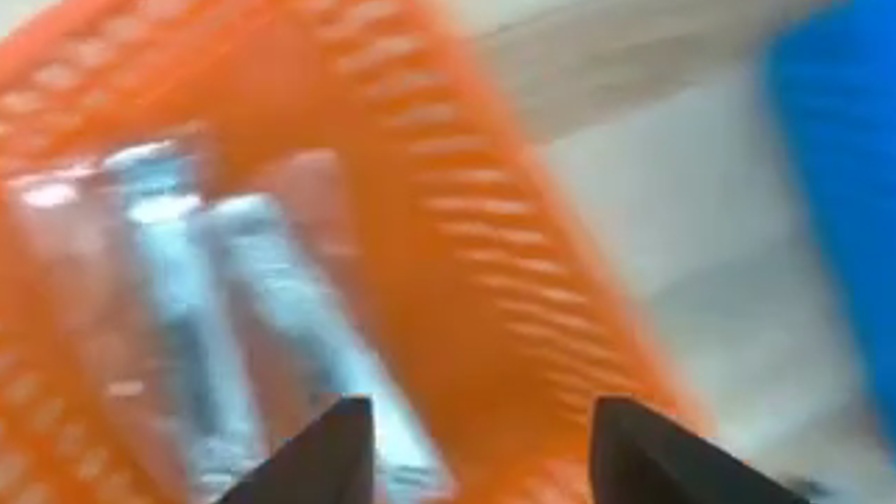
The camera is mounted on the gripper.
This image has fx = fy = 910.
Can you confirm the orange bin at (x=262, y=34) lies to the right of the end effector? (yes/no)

No

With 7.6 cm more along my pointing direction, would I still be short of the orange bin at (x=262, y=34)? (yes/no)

Yes

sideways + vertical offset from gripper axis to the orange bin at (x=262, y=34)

4.3 cm left, 3.9 cm up

